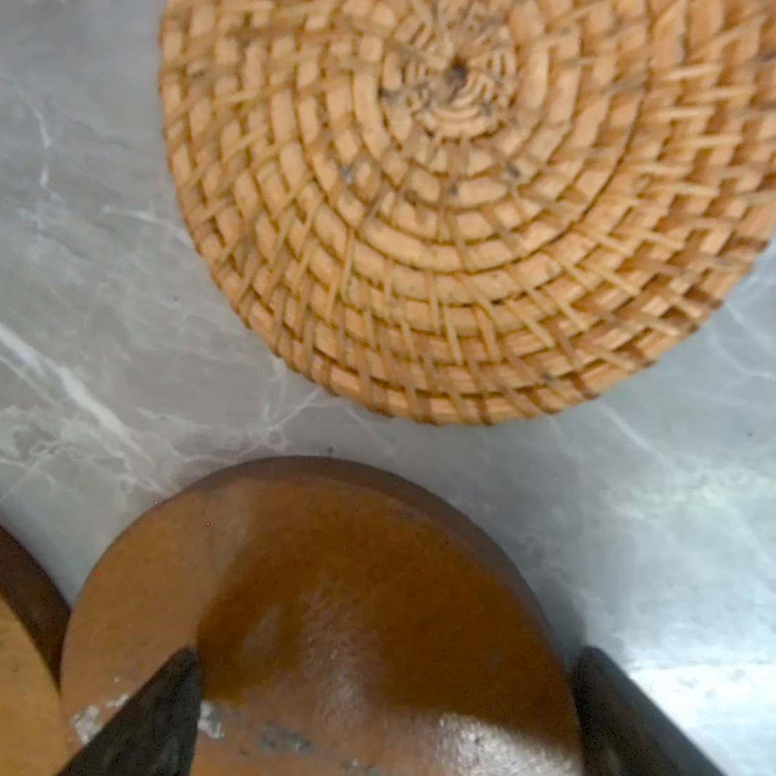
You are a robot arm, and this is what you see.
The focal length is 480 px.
<question>If I'm the end effector, what's the offset to the brown disc near (349, 562) from my fingertips? Roughly is fine. Write numbers in words.</question>
<answer>left by six millimetres / up by twenty-four millimetres / forward by five millimetres</answer>
<question>For alignment with the woven coaster near (490, 197), is a rightward move of the end effector required?</question>
<answer>yes</answer>
<question>Along the tool's pointing axis, how far past the tip is the woven coaster near (490, 197)? Roughly is fine. Write numbers in words.</question>
<answer>twenty-five millimetres</answer>
